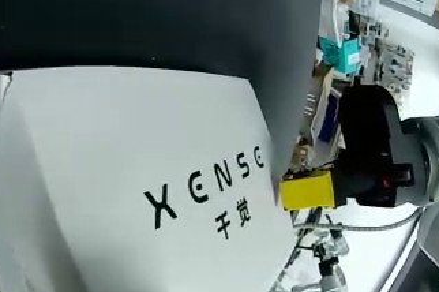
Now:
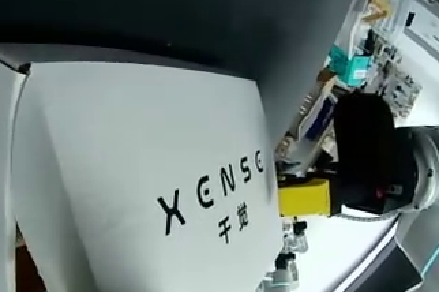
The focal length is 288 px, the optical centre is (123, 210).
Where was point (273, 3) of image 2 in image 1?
[242, 1]
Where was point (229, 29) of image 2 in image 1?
[207, 34]
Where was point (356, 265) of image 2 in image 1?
[399, 252]
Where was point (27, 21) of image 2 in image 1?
[11, 53]
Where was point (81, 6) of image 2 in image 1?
[57, 33]
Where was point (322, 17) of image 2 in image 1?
[296, 6]
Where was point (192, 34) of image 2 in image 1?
[173, 45]
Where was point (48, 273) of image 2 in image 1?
moved
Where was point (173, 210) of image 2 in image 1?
moved
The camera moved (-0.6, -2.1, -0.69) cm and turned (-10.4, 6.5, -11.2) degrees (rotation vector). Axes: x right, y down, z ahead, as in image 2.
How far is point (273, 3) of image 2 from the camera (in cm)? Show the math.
In image 1: (242, 1)
Lens distortion: too large to triangulate
Depth by eye ≈ 20.0 cm
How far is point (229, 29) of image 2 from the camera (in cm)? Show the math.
In image 1: (207, 34)
Lens distortion: too large to triangulate
Depth by eye ≈ 19.0 cm
